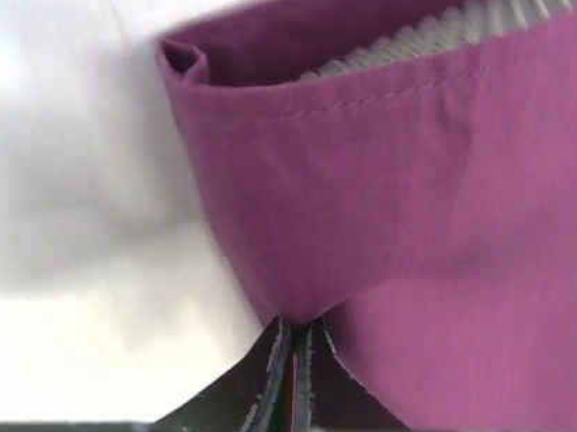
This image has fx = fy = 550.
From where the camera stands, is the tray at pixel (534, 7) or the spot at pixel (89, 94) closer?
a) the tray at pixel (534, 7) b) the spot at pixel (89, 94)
b) the spot at pixel (89, 94)
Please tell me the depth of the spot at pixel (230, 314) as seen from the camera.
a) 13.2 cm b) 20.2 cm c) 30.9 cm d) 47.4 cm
b) 20.2 cm
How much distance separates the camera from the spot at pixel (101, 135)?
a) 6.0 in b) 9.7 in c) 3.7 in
a) 6.0 in
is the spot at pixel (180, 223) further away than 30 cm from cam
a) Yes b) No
b) No
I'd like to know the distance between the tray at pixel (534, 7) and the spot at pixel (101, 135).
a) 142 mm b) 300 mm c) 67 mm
a) 142 mm
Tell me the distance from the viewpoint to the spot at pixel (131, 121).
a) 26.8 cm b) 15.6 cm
b) 15.6 cm
